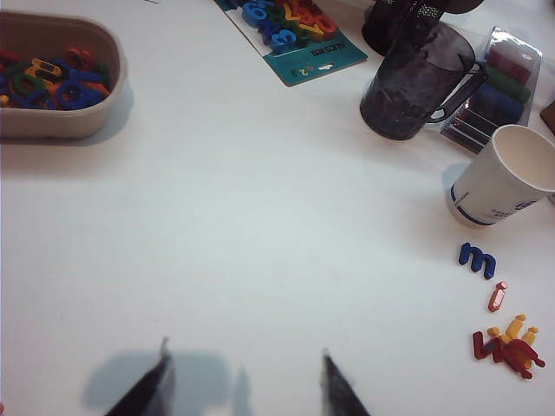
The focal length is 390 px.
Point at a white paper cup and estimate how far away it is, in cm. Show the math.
Pixel: (512, 173)
Edges: (475, 158), (532, 202)
Size in the image = √((532 − 475)² + (202 − 158)²) = 72 px
True size ≈ 6.0 cm
Distance from the camera = focal length × true size / size in the image = 390 × 6.0 / 72 = 32.5 cm
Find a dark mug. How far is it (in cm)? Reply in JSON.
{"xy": [403, 87], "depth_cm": 38.3}
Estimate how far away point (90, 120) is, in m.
0.308
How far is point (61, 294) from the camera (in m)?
0.270
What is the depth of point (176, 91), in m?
0.388
